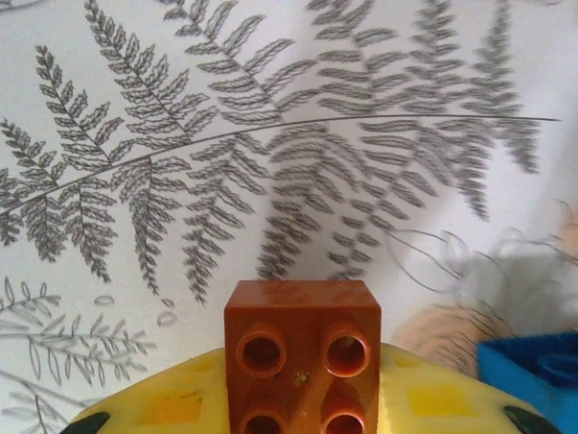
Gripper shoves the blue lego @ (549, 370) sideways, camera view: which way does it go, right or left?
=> right
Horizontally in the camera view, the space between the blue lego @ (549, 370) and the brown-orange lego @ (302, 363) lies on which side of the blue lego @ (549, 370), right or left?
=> left
